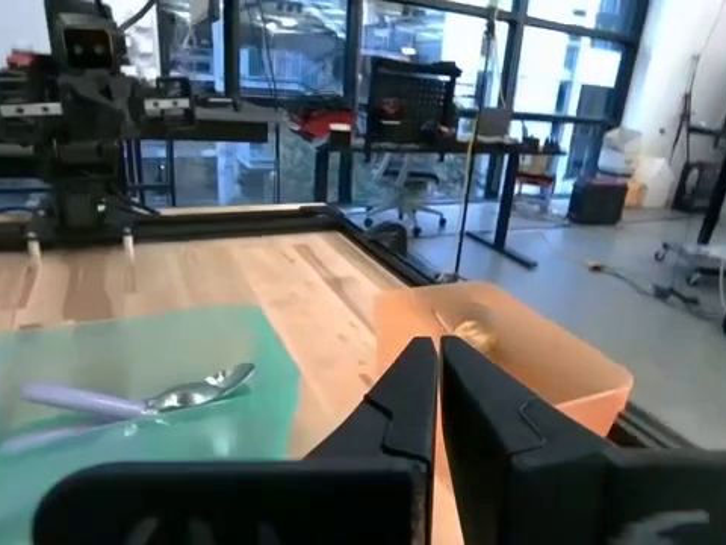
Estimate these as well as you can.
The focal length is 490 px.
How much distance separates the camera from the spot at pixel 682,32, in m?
4.63
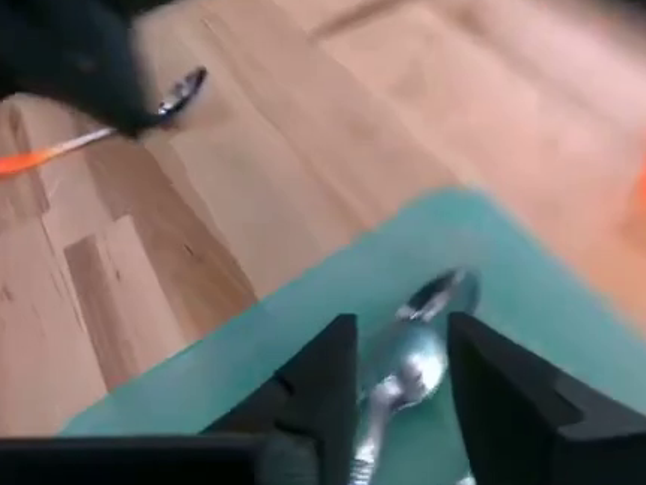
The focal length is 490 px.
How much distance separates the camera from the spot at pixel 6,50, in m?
0.13
